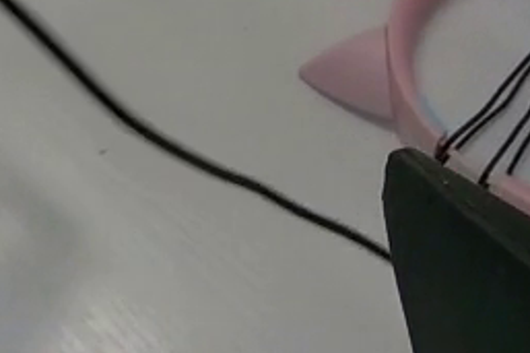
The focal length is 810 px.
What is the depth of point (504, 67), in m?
0.400
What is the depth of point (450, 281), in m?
0.113
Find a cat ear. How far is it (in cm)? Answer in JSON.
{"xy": [351, 73], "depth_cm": 38.7}
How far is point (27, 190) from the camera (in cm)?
37.3
